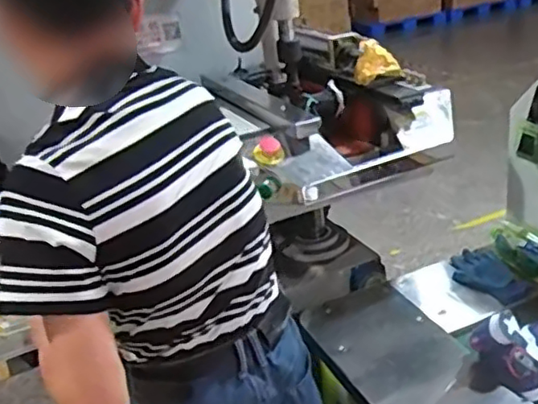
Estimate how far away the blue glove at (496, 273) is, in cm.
147.1
